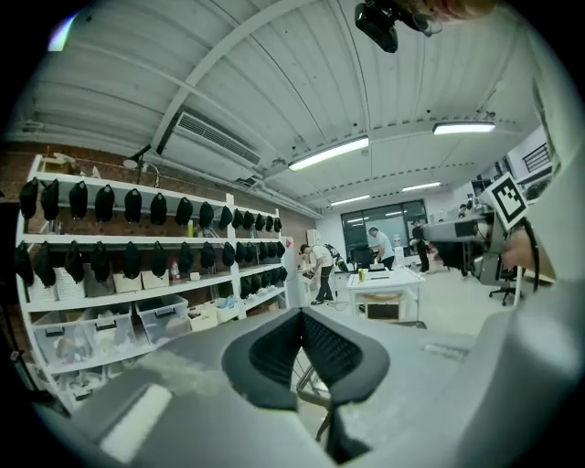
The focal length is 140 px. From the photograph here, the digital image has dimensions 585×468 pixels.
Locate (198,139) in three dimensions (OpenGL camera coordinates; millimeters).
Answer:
(-1096, 1130, -1178)

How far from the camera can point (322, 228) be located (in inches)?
206.24

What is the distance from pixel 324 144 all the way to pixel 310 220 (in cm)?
329.7

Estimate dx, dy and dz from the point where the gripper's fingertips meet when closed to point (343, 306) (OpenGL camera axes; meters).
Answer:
(0.882, -1.212, -2.200)

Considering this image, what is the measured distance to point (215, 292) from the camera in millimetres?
1705

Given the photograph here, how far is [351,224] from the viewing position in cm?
483.9

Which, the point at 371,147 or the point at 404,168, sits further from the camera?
the point at 404,168

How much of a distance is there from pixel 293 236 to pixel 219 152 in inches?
110.23

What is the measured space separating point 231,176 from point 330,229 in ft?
13.013

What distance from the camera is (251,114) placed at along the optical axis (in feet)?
4.122

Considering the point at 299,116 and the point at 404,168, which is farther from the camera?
the point at 404,168

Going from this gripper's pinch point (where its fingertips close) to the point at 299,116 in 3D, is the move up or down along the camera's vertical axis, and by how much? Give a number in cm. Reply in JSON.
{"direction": "up", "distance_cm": 155.1}

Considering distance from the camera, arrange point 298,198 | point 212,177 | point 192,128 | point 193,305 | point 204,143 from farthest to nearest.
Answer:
point 298,198
point 212,177
point 193,305
point 204,143
point 192,128

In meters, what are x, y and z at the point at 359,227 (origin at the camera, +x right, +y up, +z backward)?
(2.351, 0.403, -4.716)

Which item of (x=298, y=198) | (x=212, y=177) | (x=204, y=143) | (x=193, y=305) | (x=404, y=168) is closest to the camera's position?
(x=204, y=143)

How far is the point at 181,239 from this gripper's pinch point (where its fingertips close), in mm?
1338

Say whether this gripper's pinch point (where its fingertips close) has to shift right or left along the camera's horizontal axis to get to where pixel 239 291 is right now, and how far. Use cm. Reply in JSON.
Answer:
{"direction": "left", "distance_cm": 64.1}

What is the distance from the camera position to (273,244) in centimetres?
206.4

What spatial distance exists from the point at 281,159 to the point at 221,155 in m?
0.789

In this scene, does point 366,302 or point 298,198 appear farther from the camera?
point 298,198

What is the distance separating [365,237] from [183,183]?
5.168 meters

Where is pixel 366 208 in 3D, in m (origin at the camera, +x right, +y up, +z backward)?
(2.621, 1.071, -4.616)

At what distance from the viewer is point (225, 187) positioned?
7.056ft

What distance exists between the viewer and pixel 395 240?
388.6 cm

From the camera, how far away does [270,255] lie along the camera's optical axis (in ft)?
6.630

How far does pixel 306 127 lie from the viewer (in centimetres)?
155.3

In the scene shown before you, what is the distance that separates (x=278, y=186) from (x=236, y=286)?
2477 millimetres
